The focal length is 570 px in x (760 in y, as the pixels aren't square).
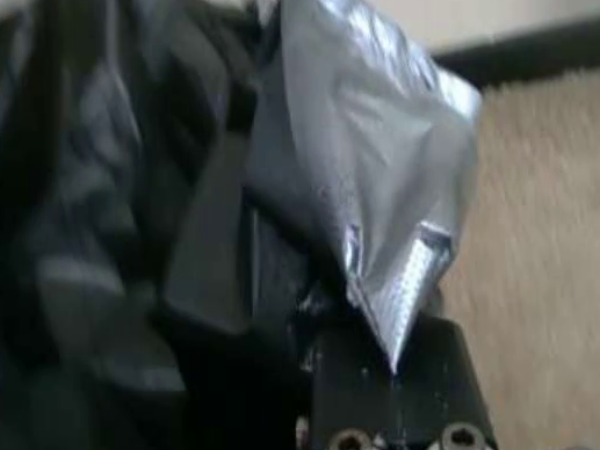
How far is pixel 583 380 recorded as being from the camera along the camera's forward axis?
1.507 feet

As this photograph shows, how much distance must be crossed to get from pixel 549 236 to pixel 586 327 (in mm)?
79

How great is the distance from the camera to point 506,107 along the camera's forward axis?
2.041 feet

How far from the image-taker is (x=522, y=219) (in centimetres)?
54.5

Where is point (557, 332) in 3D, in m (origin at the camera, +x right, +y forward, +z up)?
(0.228, 0.484, -0.072)

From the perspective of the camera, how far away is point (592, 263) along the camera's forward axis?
1.653ft

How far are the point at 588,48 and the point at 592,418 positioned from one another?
1.063 feet

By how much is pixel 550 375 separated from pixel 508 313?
0.056m

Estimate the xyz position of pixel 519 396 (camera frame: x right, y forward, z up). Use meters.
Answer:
(0.188, 0.469, -0.110)

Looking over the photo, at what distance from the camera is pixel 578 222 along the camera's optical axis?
52.7 centimetres

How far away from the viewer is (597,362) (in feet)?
1.518

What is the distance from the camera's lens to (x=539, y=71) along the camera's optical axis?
63.4 centimetres

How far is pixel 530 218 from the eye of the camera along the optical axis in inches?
21.36
